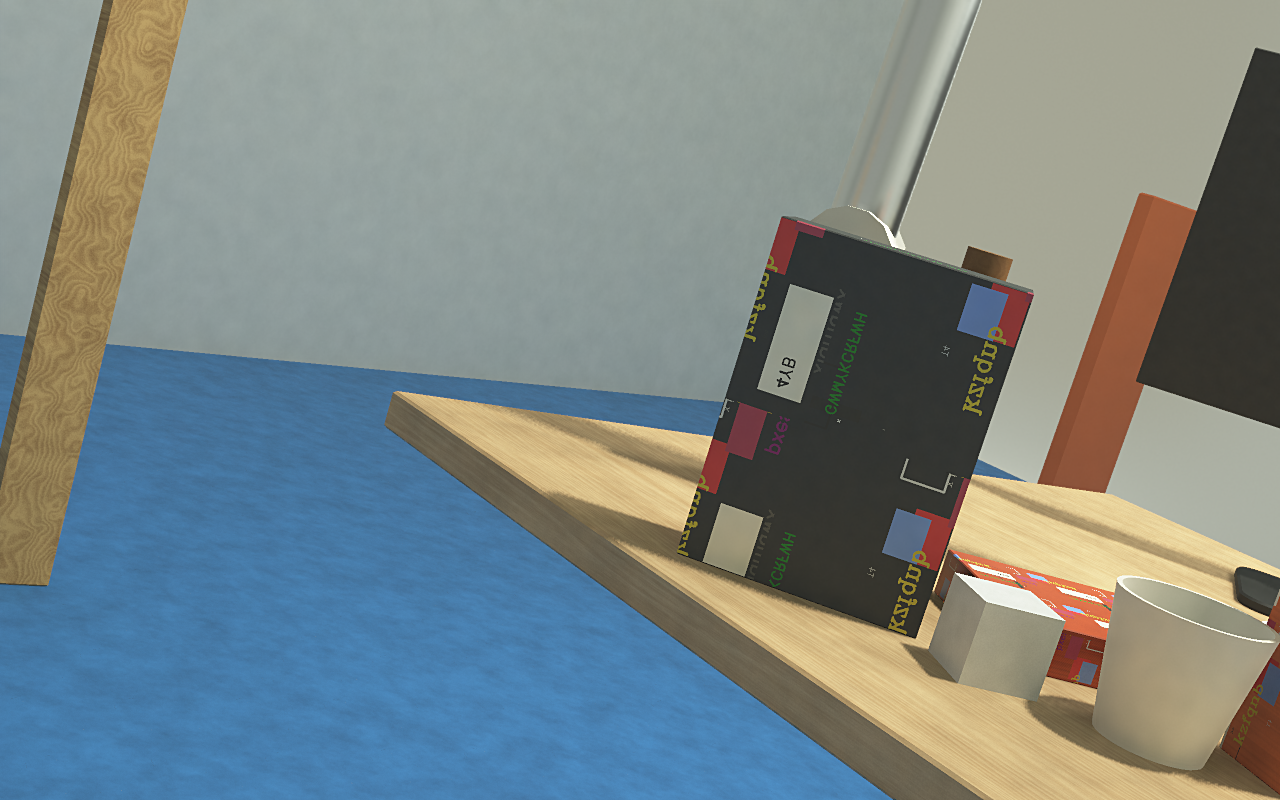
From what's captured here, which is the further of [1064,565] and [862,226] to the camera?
[1064,565]

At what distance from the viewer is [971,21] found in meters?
1.127

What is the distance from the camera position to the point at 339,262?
15.004ft

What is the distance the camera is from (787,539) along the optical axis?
954mm

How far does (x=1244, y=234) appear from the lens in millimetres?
1395

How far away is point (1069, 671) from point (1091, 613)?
67 mm

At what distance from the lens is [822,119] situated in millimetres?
6002

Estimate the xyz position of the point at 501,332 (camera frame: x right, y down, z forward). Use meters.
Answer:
(-0.455, -0.222, 5.144)

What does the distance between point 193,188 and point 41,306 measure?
189.5cm

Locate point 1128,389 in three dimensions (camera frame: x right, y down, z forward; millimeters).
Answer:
(1123, -24, 3601)

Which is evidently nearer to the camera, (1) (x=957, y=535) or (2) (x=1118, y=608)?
(2) (x=1118, y=608)

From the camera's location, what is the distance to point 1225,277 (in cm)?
140.3

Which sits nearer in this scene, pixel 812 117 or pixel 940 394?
pixel 940 394

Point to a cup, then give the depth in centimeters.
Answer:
(1175, 671), 83.0 centimeters

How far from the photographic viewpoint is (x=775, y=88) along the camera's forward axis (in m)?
5.738

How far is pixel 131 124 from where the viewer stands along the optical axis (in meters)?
2.310

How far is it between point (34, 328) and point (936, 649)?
1799 mm

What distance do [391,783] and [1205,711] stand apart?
4.964ft
